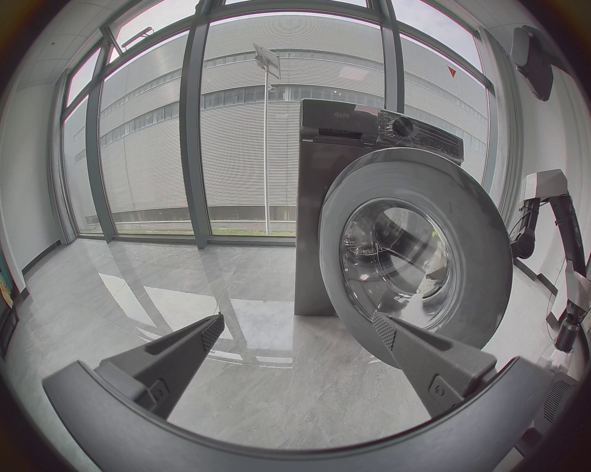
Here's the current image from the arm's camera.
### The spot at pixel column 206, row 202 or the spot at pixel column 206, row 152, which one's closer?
the spot at pixel column 206, row 152

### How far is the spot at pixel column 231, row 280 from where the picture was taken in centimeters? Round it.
93 centimeters

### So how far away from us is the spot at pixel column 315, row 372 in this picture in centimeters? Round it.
47 centimeters

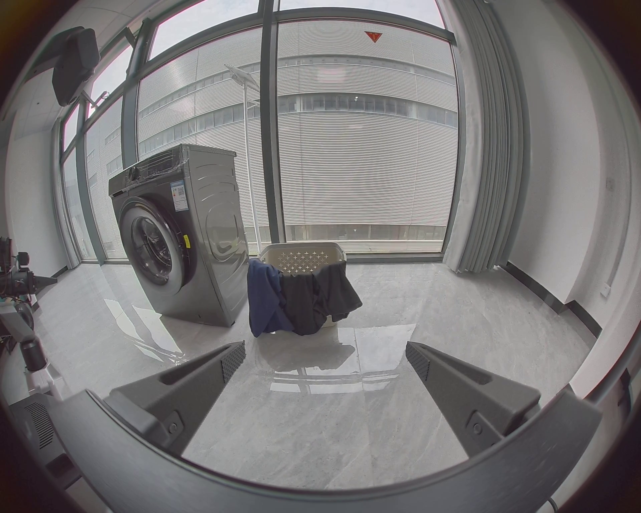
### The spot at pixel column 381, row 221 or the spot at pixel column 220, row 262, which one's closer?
the spot at pixel column 220, row 262

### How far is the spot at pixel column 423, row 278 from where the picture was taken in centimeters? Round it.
116 centimeters

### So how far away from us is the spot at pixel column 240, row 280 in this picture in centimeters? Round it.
91 centimeters

